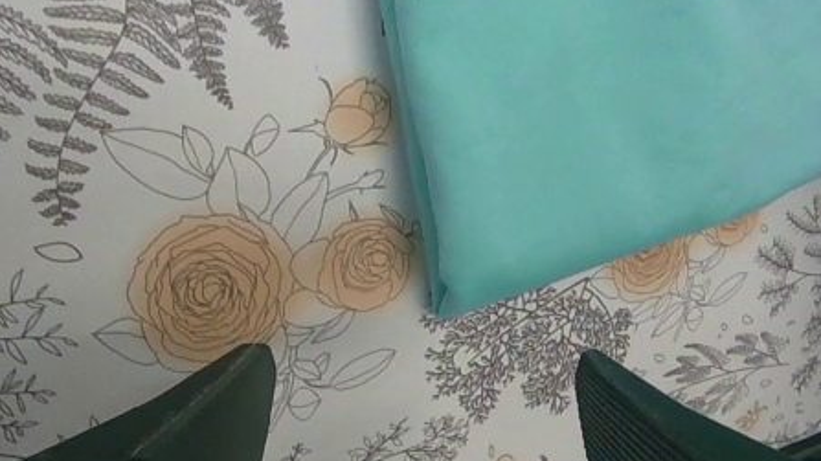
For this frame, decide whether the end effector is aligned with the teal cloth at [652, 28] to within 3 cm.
No.
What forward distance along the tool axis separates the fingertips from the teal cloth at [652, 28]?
Approx. 9.9 cm.
